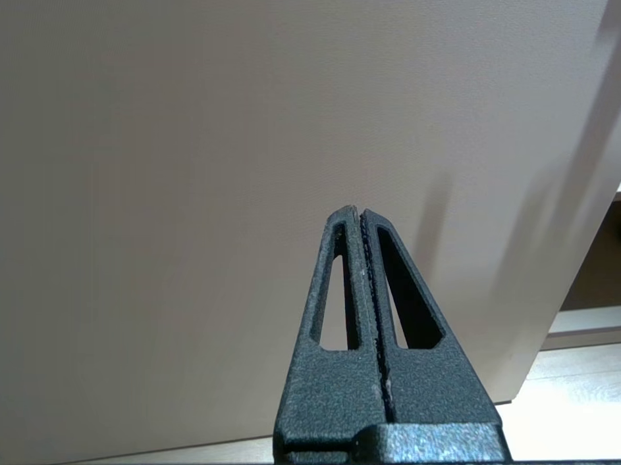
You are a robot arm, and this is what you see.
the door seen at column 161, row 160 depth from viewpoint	42cm
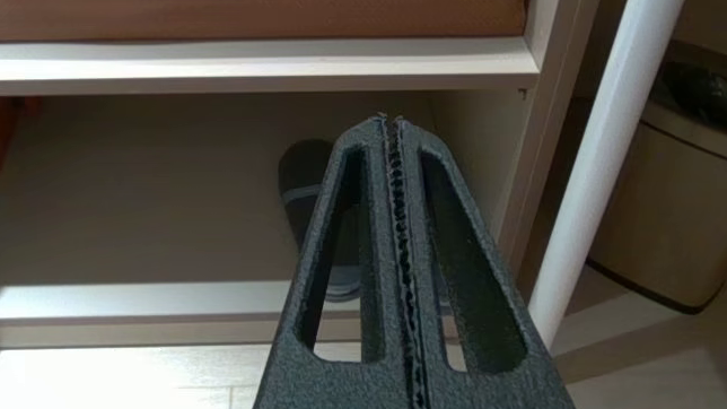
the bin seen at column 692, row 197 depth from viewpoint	91cm
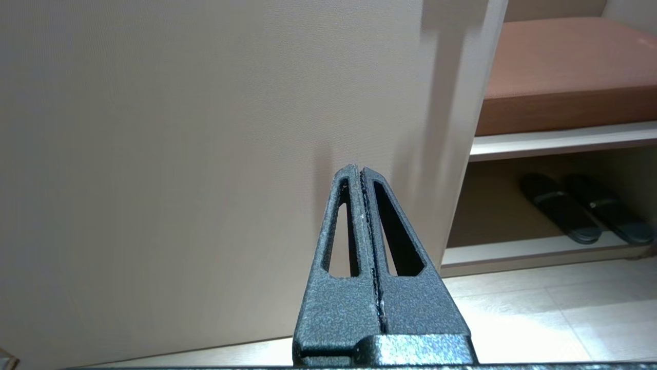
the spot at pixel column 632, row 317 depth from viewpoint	82cm
